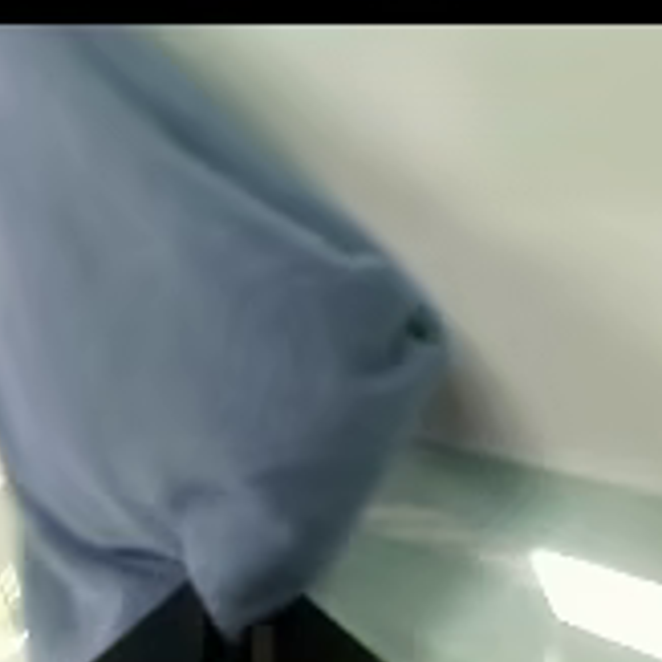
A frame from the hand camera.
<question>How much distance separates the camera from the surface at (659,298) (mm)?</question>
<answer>124 millimeters</answer>
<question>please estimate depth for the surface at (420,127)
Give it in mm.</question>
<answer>143 millimeters</answer>
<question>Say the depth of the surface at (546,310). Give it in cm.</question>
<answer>13.9 centimeters</answer>
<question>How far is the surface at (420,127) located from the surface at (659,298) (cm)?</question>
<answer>4.3 centimeters</answer>
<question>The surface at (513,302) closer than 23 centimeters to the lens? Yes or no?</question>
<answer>yes</answer>
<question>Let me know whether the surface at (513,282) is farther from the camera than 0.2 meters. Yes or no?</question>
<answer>no</answer>
